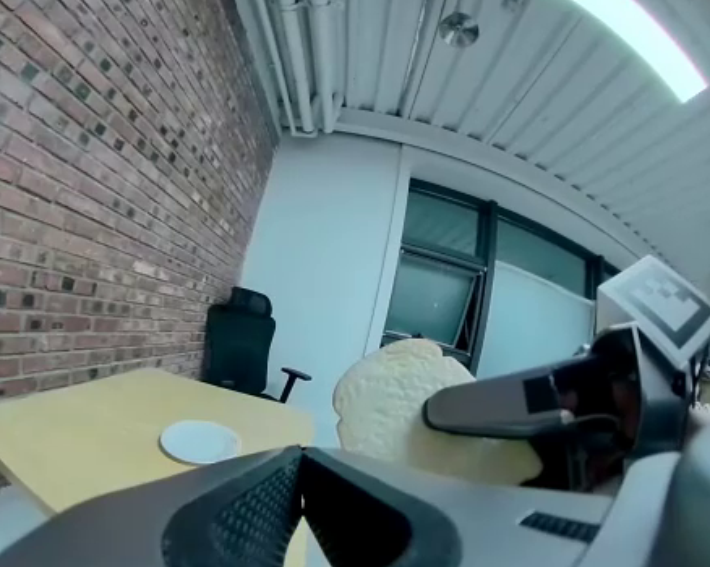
how far away is pixel column 193, row 428 from the camera in this shot
Measure in m. Number only. Answer: 0.37
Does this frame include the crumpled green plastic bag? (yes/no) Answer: no
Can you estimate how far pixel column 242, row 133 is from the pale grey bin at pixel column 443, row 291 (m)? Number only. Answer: not found
What's the depth to pixel column 289, row 132 (m)? Number only. Answer: 2.13
How far away from the viewer does the plate sit (m)? Number only. Answer: 0.35
